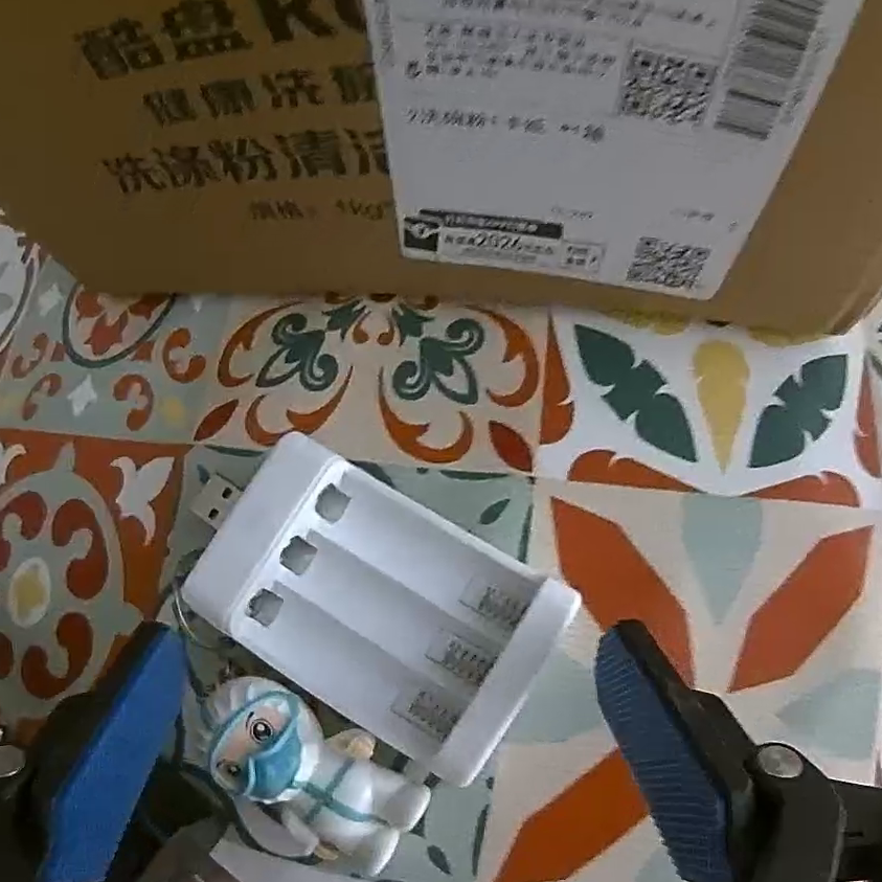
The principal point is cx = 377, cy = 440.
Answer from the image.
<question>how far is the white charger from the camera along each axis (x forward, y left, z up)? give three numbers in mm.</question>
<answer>(134, -7, -37)</answer>
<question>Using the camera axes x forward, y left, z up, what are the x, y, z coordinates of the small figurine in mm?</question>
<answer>(118, 11, -70)</answer>
